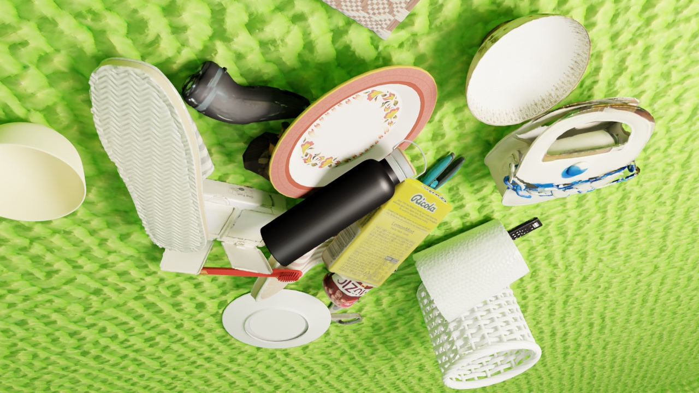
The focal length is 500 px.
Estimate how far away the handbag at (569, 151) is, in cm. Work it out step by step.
Endpoints: (491, 175), (654, 125)
Real size: about 22.8 cm
Size in the image = sqrt((654 - 491)^2 + (175 - 125)^2) = 170 px
Distance = focal length * real size / size in the image = 500 * 22.8 / 170 = 67.1 cm
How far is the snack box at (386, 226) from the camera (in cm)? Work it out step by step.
Endpoints: (429, 187), (344, 277)
Real size: about 18.3 cm
Size in the image = sqrt((429 - 344)^2 + (277 - 187)^2) = 124 px
Distance = focal length * real size / size in the image = 500 * 18.3 / 124 = 73.8 cm
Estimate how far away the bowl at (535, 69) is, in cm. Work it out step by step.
Endpoints: (468, 70), (585, 69)
Real size: about 13.6 cm
Size in the image = sqrt((585 - 468)^2 + (70 - 69)^2) = 117 px
Distance = focal length * real size / size in the image = 500 * 13.6 / 117 = 58.1 cm
